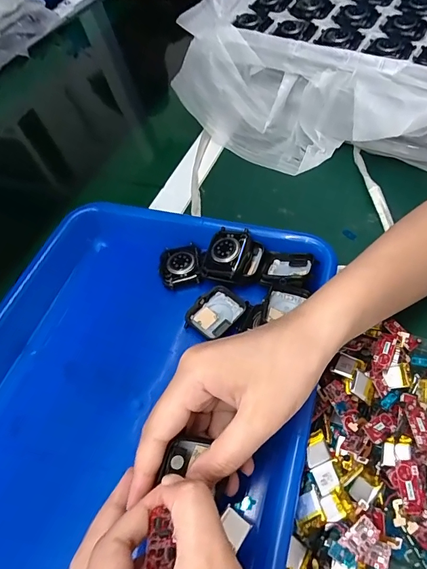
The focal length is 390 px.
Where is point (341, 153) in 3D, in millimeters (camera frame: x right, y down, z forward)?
(157, -157, 439)

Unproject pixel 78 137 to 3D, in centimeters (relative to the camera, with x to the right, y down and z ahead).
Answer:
(-49.9, -60.3, 176.5)

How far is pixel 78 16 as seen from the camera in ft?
2.73

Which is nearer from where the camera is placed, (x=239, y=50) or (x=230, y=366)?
(x=230, y=366)

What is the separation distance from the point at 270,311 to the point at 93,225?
18.7 centimetres

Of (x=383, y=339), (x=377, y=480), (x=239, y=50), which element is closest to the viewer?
(x=377, y=480)

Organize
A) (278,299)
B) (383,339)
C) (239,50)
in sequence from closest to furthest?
(383,339) → (278,299) → (239,50)

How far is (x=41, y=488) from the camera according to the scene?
29.5cm

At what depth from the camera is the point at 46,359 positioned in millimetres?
341

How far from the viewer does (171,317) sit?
13.28 inches

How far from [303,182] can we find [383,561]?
1.151ft

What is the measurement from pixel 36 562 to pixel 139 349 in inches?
5.55

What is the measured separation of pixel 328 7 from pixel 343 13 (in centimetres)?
2.1

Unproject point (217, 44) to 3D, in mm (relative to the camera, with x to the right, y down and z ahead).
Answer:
(13, -267, 441)

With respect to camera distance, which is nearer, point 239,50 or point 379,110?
point 379,110

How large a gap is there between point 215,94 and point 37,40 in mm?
432

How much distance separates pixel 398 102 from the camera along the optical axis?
1.151 ft

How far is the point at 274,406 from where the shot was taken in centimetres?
21.2

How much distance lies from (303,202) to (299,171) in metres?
0.06

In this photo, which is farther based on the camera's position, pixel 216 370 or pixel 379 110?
pixel 379 110

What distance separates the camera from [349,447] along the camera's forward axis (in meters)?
0.23

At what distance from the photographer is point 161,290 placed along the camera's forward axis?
1.157ft

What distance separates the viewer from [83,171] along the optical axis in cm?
191.6
